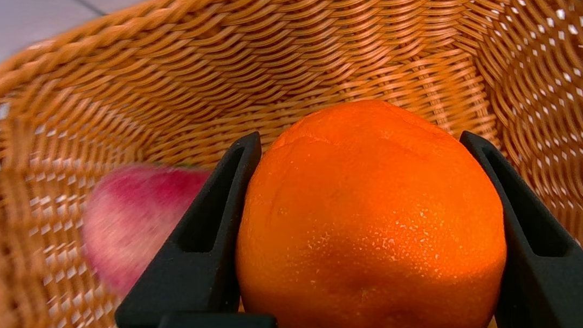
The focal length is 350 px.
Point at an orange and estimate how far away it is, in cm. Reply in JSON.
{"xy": [370, 222], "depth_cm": 7.2}
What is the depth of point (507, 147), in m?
0.210
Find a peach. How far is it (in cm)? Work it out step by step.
Position in the image: (133, 217)
Endpoints: (92, 266), (164, 166)
Apparent size = sqrt((164 - 92)^2 + (266 - 166)^2) = 123 px
Actual size ≈ 6.2 cm
Depth = focal length * actual size / apparent size = 350 * 6.2 / 123 = 17.6 cm
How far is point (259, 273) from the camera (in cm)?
7.9
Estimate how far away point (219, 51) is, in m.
0.197
